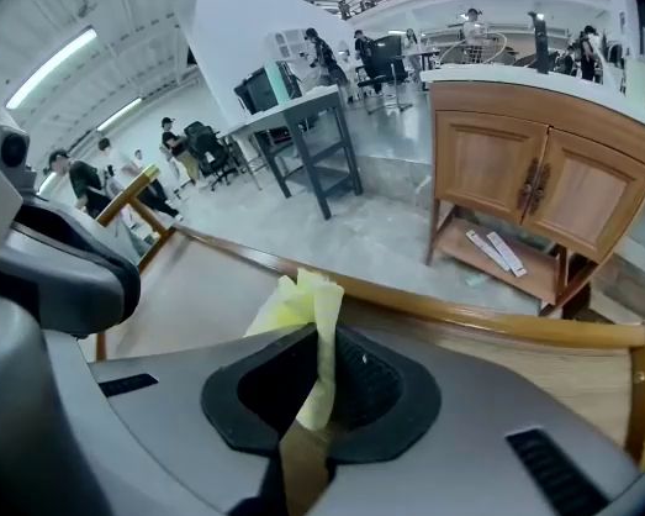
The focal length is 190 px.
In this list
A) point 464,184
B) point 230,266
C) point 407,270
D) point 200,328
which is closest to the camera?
point 200,328

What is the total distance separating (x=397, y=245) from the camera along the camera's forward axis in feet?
3.166

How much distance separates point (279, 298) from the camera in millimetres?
123

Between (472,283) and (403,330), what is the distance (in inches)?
33.21

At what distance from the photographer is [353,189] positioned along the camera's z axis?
135.7 centimetres

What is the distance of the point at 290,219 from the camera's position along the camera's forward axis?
1.458 m

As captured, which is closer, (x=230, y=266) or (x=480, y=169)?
(x=230, y=266)

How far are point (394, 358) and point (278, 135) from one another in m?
2.812

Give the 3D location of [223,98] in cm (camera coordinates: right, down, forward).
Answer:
(-134.6, -208.4, 178.4)

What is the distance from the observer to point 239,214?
185.4 centimetres

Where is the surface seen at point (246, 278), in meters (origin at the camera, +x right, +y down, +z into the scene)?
(-0.074, 0.021, 0.175)

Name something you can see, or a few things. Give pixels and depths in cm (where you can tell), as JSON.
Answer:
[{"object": "wooden cabinet", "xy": [514, 180]}, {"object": "cloth", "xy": [311, 304], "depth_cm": 11.3}]

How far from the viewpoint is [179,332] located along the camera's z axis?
0.167 meters

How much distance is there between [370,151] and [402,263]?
32.79 inches

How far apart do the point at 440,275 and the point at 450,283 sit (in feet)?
0.187

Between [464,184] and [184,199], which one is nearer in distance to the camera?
[464,184]

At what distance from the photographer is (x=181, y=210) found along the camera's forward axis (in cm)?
283.4

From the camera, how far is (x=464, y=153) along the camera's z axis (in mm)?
366
